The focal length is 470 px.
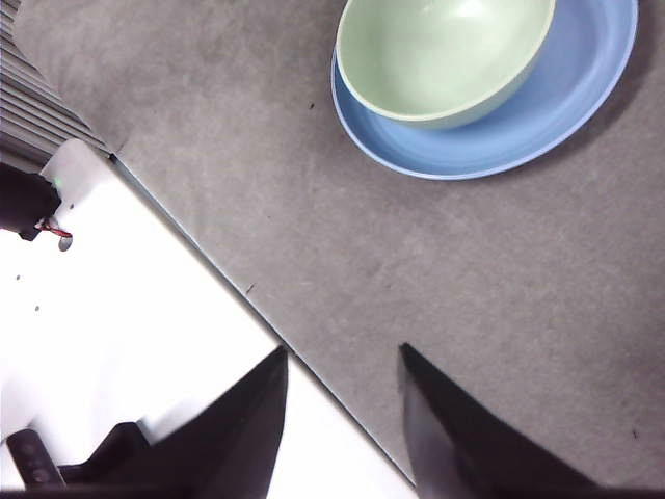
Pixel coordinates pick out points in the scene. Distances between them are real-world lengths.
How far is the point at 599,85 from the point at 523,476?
0.291 meters

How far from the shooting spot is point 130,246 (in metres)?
0.433

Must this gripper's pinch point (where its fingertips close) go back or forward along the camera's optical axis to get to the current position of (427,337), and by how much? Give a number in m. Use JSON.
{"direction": "forward", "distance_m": 0.184}

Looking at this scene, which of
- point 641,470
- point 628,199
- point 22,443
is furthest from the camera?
point 22,443

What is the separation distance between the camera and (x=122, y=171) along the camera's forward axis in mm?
474

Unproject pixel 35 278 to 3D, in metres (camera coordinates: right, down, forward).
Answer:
(-0.308, 0.030, 0.476)

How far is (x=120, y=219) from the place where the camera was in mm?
448

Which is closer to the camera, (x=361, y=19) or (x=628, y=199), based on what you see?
(x=628, y=199)

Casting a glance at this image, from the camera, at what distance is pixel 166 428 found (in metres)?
0.368

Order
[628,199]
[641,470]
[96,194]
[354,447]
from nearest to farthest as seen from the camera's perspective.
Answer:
[641,470] < [628,199] < [354,447] < [96,194]

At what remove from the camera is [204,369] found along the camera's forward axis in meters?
0.368

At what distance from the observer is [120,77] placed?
19.77 inches

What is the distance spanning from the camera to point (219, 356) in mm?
366

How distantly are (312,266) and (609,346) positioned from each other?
19.9cm

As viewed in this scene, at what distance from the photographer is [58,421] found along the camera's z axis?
1.367 ft

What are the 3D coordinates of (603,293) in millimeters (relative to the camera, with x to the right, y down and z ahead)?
(151, 26, 272)

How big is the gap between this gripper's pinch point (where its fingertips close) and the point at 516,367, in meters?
0.194

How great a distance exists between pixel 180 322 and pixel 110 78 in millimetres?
295

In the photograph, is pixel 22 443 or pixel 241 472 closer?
pixel 241 472

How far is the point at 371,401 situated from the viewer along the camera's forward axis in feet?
1.021

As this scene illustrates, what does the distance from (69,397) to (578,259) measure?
0.427 m

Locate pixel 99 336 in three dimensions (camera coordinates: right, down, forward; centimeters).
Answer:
(-21.6, 7.9, 42.2)

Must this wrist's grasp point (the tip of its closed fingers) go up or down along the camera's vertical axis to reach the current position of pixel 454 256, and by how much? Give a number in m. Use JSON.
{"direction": "up", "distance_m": 0.024}

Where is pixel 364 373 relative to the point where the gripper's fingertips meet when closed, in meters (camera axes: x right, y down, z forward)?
(0.015, 0.056, 0.195)

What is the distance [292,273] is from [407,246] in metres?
0.092

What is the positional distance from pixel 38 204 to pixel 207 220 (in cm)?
19.8
